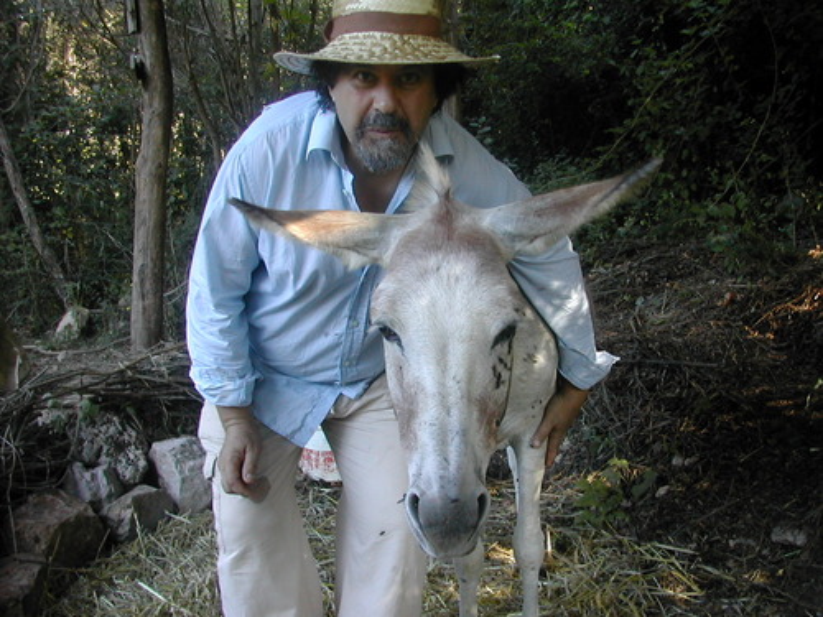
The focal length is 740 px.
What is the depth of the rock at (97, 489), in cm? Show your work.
Edge pixels: (68, 465), (119, 496)
Physical size ≈ 35.5 cm
Apparent size = √((119 − 68)² + (496 − 465)²) = 60 px
Distance = focal length × physical size ÷ apparent size = 740 × 35.5 ÷ 60 = 437.8 cm
